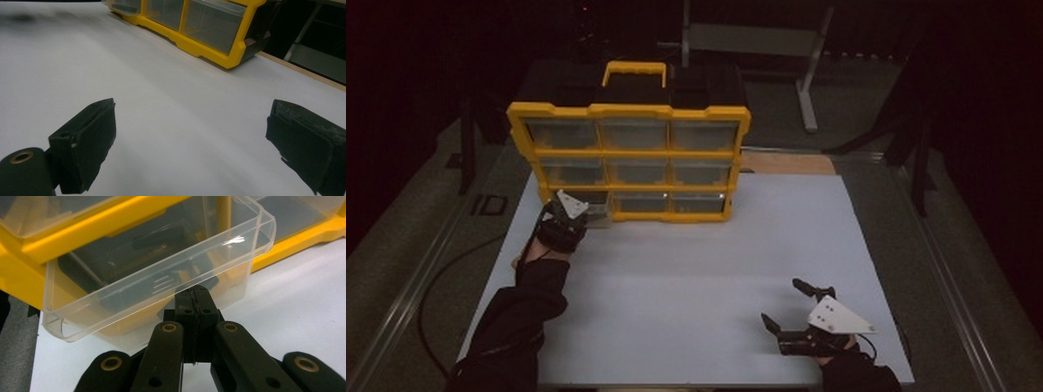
> Find the distance between pixel (x=83, y=206) and pixel (x=342, y=267). I need it in centimetres.
Best guess: 22 cm.
> Can you tell how far pixel (x=83, y=206) is from the camera? I need it in centimetres.
It's roughly 9 cm from the lens.
> What's the z-distance of pixel (x=308, y=296) from the camera? I need it in centimetres.
Roughly 16 cm from the viewpoint.
> Measure pixel (x=332, y=211) to pixel (x=295, y=341), straight line. I need it in centimetres.
About 12 cm, straight-line.
> which of pixel (x=33, y=316) and pixel (x=342, y=267) does the camera see from farther away
That would be pixel (x=33, y=316).
> camera to pixel (x=295, y=341) distance pls
I need it in centimetres.
Somewhere near 14 cm.
> is pixel (x=332, y=211) closer than 8.6 cm to the camera
(Y/N)
N
